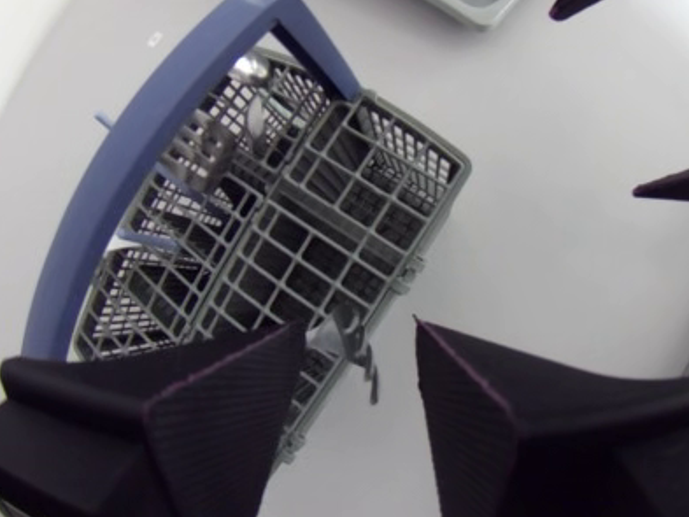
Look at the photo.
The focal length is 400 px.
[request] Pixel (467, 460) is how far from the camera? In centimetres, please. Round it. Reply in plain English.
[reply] From the lens, pixel (467, 460) is about 6 cm away.
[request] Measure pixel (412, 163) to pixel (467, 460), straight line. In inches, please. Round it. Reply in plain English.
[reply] The 3D distance between pixel (412, 163) and pixel (467, 460) comes to 6 in.
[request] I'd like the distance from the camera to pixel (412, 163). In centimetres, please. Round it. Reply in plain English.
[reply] From the viewpoint of this photo, pixel (412, 163) is 18 cm away.
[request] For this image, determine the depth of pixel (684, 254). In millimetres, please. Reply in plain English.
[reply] From the lens, pixel (684, 254) is about 239 mm away.
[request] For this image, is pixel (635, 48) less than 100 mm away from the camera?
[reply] no
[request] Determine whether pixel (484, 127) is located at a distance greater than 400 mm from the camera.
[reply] no
